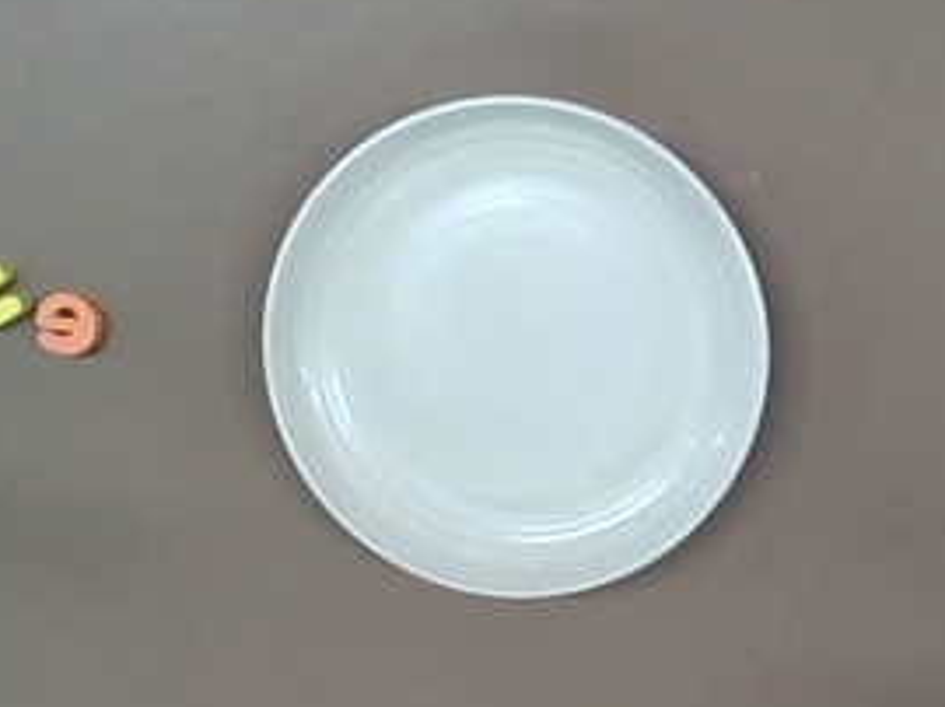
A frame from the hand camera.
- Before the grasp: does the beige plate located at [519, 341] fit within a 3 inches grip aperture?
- Nope.
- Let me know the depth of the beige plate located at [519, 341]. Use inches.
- Around 21.7 inches.
